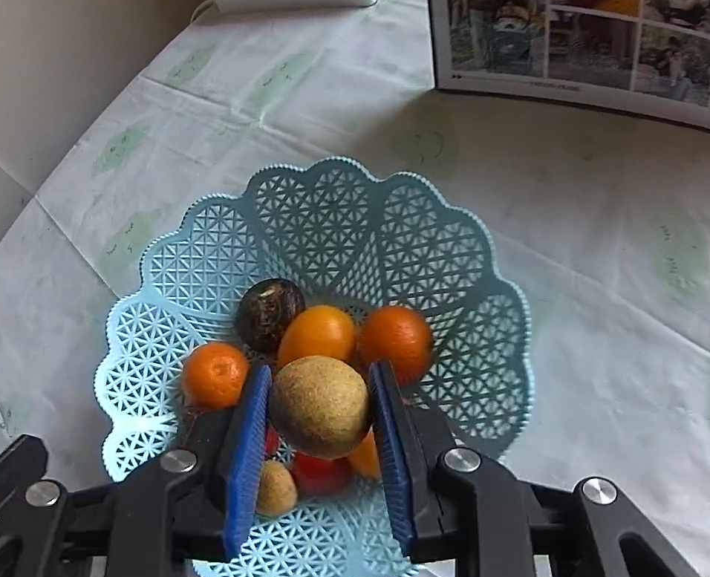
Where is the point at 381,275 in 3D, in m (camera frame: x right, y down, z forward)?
(0.015, -0.007, 0.255)

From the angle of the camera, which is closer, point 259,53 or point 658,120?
point 658,120

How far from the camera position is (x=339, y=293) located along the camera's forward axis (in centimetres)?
26.5

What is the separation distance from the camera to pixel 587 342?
223 millimetres

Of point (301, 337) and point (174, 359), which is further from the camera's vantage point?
point (174, 359)

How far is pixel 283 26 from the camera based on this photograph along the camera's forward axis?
0.397m

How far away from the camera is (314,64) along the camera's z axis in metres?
0.357

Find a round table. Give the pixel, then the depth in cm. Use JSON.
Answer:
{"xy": [659, 288], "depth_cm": 22.3}

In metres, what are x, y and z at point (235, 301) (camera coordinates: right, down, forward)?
(-0.072, 0.008, 0.269)

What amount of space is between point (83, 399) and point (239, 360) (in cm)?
14.3

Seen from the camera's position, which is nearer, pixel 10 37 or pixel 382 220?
pixel 382 220

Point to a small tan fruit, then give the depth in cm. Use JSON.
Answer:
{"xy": [276, 489], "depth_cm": 20.1}

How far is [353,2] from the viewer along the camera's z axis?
38.2 centimetres

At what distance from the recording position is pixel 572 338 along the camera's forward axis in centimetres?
22.6

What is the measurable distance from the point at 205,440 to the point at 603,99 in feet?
1.058

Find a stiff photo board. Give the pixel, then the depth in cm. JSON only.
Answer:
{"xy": [621, 21], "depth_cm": 22.3}

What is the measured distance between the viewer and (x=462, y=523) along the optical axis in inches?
2.80

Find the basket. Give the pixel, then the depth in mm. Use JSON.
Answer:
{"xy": [317, 229], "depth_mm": 261}

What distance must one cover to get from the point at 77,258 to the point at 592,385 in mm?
385

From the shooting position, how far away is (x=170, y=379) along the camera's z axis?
9.69 inches

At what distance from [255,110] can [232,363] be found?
22.0 centimetres
